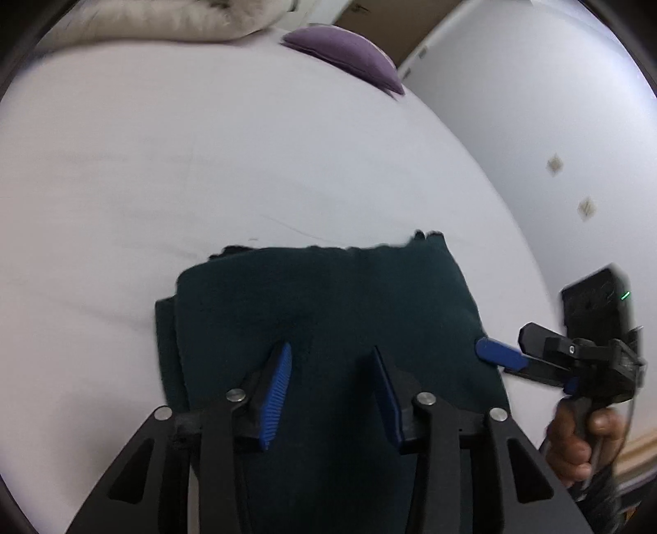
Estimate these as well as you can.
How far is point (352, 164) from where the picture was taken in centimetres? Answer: 27.1 cm
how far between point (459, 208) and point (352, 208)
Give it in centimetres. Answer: 28.3 cm
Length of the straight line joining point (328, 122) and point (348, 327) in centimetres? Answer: 29.3 cm
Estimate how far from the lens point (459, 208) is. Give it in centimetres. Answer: 40.2 cm
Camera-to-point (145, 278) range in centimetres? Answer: 11.1 cm
